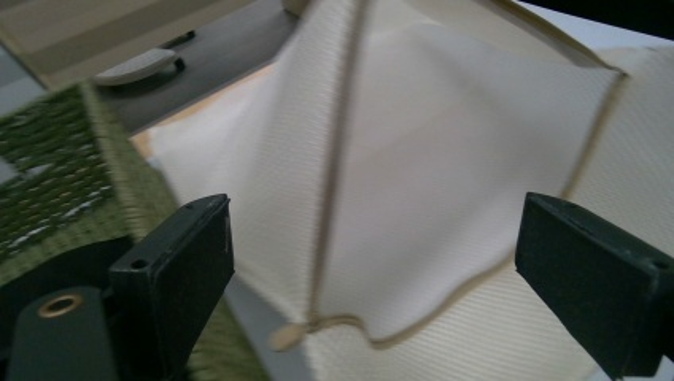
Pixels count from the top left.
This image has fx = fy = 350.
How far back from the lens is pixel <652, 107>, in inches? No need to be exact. 12 inches
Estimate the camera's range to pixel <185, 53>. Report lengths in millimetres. 1827 millimetres
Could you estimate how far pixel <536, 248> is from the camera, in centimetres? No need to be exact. 9 centimetres
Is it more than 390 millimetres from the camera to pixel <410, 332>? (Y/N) N
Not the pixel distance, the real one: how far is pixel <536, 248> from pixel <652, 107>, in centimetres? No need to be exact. 34 centimetres
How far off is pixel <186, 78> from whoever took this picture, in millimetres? 1675 millimetres
